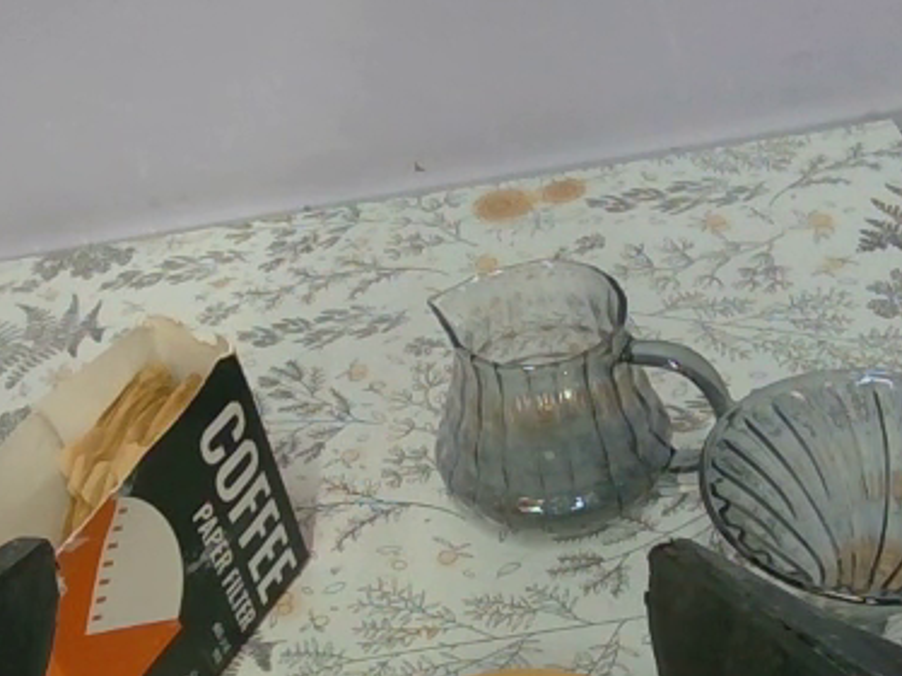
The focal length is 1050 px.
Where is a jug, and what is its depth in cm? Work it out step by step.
Position in the image: (553, 433)
Edge pixels: (446, 399), (723, 386)
Size in the image = √((723 − 446)² + (399 − 386)²) = 277 px
Physical size ≈ 11.7 cm
Depth = focal length × physical size ÷ size in the image = 1050 × 11.7 ÷ 277 = 44.4 cm
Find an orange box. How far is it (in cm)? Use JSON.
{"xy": [184, 556], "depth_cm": 41.5}
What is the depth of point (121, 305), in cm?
69.9
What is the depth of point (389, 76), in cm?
69.2
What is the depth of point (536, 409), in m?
0.439
